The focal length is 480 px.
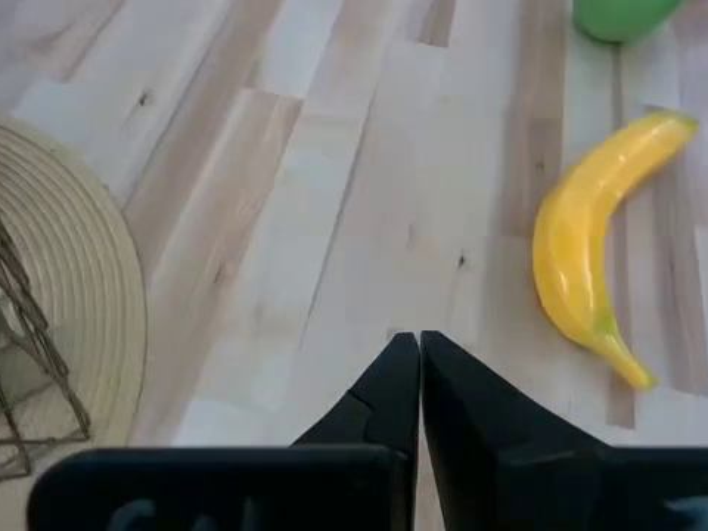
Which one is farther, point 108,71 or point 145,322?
point 108,71

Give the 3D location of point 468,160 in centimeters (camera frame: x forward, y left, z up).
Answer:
(30.9, -7.5, 6.9)

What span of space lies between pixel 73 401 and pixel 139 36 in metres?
0.258

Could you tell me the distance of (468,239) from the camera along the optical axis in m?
0.281

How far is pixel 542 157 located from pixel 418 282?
0.129m

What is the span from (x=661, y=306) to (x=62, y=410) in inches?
12.62

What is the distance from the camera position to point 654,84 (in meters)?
0.351

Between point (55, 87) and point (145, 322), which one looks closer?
point (145, 322)

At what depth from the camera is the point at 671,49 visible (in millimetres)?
371

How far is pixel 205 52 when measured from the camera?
1.124 ft

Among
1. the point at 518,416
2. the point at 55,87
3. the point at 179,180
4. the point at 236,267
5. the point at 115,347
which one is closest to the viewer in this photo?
the point at 518,416

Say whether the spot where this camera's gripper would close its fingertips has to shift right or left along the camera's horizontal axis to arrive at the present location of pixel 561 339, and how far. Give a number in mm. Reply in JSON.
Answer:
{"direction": "right", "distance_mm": 98}

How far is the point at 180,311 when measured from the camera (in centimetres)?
25.4

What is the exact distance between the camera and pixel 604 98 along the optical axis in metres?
0.341

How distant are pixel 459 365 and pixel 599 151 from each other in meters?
0.242

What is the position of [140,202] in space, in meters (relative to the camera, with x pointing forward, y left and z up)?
(0.283, 0.124, 0.037)

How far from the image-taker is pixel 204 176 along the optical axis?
0.294 m

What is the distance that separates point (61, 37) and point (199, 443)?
0.302 m

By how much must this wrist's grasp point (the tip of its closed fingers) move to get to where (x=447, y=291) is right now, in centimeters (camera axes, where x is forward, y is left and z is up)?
(15.7, -3.8, 0.6)

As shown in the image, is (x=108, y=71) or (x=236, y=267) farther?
(x=108, y=71)

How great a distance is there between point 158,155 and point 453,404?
27.8 centimetres

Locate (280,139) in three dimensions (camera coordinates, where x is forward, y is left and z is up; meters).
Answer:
(0.310, 0.047, 0.081)

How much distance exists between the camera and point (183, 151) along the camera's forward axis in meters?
0.302

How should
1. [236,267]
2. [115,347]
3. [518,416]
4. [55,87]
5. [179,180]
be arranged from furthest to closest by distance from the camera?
[55,87]
[179,180]
[236,267]
[115,347]
[518,416]

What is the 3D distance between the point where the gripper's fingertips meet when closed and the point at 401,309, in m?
0.151

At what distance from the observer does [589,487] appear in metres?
0.037

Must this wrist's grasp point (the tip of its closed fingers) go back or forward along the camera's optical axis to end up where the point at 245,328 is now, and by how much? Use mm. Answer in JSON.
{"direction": "forward", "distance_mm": 143}
